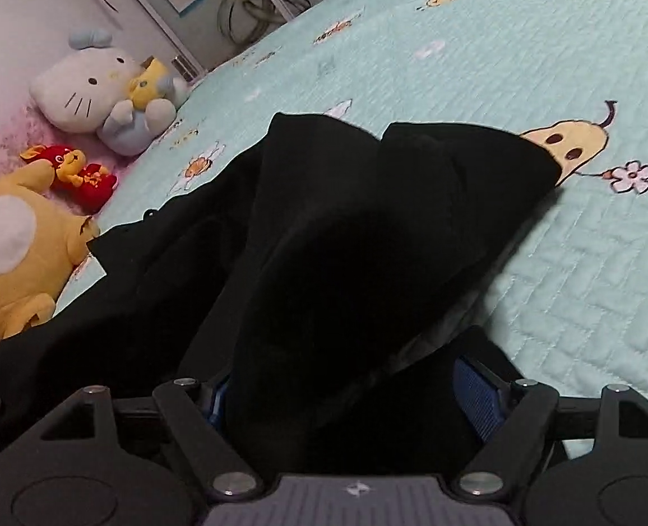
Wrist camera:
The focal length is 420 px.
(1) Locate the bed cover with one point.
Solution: (639, 262)
